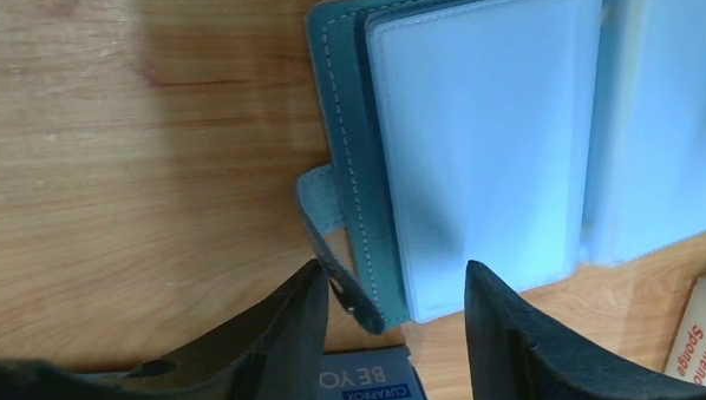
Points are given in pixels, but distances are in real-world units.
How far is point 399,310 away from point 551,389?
0.100 metres

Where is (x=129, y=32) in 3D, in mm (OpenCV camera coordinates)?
(-48, -36, 115)

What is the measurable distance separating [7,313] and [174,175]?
0.201 feet

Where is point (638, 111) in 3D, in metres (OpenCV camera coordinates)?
(0.082, -0.025, 0.139)

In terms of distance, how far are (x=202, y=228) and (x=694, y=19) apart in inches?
5.68

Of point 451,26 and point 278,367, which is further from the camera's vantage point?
point 451,26

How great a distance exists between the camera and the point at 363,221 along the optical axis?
14.3cm

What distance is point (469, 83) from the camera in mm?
124

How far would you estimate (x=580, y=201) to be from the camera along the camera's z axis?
0.152m

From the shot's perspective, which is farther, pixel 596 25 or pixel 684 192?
pixel 684 192

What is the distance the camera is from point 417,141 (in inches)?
5.05

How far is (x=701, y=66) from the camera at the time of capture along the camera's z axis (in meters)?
0.136

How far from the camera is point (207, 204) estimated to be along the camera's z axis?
140 millimetres

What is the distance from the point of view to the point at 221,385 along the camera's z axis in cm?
6.2

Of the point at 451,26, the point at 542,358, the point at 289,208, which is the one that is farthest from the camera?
the point at 289,208

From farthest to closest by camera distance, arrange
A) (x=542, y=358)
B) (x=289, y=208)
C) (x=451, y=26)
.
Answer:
1. (x=289, y=208)
2. (x=451, y=26)
3. (x=542, y=358)

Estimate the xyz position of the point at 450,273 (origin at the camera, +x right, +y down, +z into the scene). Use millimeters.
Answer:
(30, 22, 154)

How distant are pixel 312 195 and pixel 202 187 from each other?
0.028 metres

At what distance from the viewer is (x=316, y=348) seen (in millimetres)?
120

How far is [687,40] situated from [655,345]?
0.151 metres

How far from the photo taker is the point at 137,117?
0.410 ft

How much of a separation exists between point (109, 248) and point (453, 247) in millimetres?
95

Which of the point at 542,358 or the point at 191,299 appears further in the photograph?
the point at 191,299
